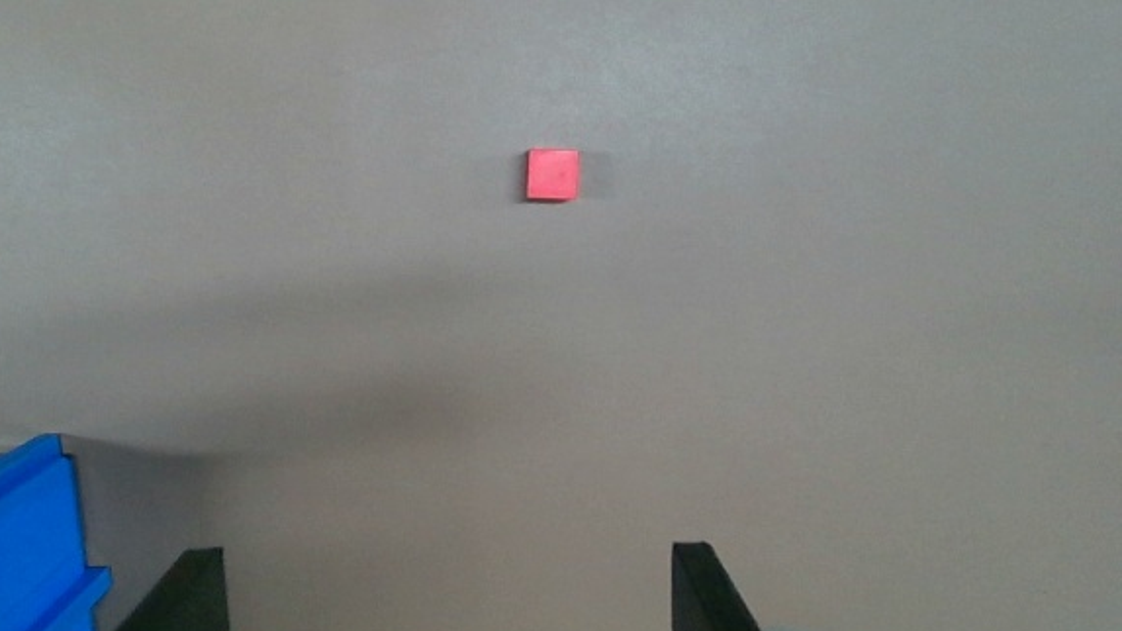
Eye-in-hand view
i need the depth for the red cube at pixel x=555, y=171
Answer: 54.0 centimetres
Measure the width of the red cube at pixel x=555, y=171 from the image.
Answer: 3.6 centimetres
